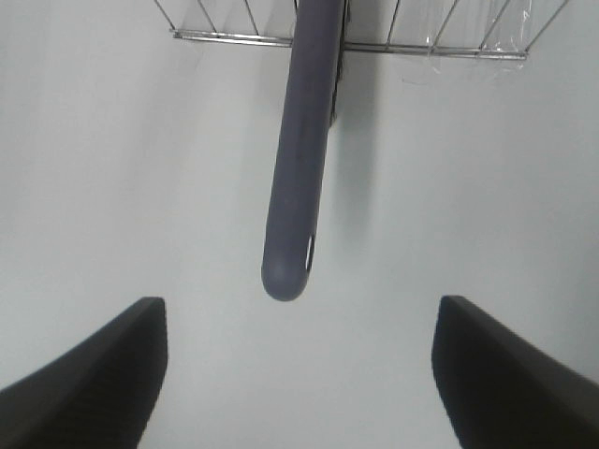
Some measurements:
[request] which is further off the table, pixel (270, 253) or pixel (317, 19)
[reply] Pixel (270, 253) is higher.
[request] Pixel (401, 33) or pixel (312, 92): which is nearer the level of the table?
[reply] Pixel (401, 33) is lower.
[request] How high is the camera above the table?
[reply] The camera is at 393 millimetres.
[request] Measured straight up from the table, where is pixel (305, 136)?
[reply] It's 130 millimetres up.
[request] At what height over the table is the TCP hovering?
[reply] I'd estimate 272 millimetres.
